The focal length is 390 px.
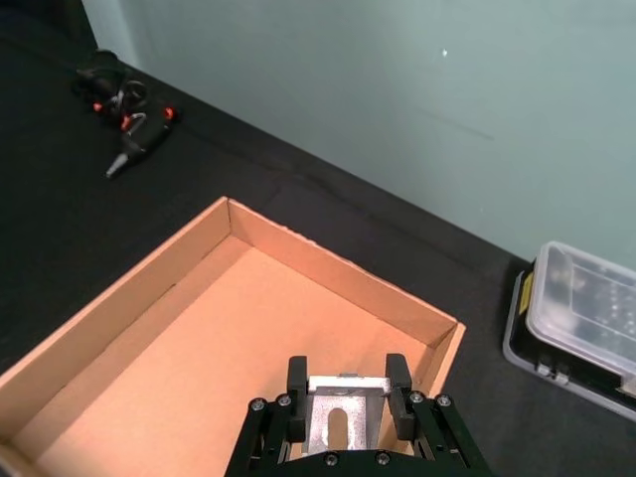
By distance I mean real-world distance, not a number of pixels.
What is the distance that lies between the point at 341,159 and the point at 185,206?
468 millimetres

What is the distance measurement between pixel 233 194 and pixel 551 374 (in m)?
0.295

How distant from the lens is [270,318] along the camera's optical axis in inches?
11.25

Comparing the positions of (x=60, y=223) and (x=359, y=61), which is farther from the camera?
(x=359, y=61)

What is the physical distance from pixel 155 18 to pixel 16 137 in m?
0.576

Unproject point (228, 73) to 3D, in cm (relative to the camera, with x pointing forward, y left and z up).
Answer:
(80.0, 18.3, 34.2)

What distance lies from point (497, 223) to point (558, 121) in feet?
0.643

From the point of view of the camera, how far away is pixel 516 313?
0.978ft

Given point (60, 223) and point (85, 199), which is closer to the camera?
point (60, 223)

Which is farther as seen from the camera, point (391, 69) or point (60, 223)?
point (391, 69)

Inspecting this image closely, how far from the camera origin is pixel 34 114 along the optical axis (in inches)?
16.29

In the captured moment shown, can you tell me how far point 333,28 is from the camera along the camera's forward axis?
0.610 metres

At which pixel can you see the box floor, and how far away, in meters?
(249, 329), 0.278 meters

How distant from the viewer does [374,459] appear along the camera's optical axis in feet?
0.328

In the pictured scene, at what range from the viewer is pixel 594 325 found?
255 millimetres

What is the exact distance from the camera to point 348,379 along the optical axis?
5.89 inches

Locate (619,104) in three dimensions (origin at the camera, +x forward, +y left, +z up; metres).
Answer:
(0.465, -0.362, 0.161)

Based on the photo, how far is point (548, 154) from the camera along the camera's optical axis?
54.4 cm

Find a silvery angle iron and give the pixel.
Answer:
(341,416)
